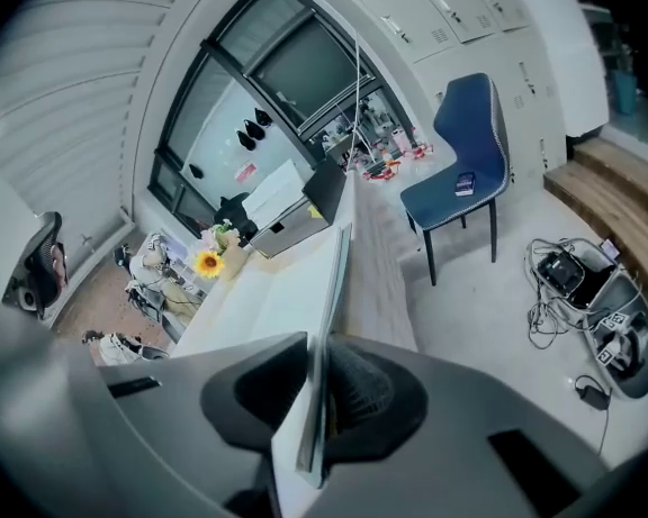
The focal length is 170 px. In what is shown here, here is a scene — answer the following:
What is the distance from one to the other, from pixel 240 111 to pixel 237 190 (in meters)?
0.983

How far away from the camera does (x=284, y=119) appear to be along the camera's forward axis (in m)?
1.266

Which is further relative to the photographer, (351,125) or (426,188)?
(351,125)

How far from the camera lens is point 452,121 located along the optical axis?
502 mm

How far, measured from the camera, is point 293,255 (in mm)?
322

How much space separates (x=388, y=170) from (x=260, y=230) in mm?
965

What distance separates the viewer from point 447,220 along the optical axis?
0.549 m

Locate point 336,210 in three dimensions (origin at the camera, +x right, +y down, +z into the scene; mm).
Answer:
(26, -97, 332)

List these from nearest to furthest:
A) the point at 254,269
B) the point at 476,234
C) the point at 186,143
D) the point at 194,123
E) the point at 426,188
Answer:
the point at 254,269, the point at 426,188, the point at 476,234, the point at 194,123, the point at 186,143

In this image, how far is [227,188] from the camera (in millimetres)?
2011

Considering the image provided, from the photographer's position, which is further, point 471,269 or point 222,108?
point 222,108

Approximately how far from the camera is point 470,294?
67.0cm

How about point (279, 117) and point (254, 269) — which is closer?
point (254, 269)

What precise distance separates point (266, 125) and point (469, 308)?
2113 millimetres

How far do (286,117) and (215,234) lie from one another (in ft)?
4.740

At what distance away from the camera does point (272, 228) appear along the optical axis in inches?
13.18

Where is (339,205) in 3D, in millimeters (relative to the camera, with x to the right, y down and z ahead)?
(32, -114, 347)

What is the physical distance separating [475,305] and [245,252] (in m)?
1.022

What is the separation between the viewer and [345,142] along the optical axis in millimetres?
1466

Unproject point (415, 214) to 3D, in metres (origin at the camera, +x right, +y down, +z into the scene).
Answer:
(0.404, -0.195, 0.683)

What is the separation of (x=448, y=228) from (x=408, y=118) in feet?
3.128

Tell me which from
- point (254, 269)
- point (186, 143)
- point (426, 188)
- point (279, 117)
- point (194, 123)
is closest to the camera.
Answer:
point (254, 269)

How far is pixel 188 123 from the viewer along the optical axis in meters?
1.432
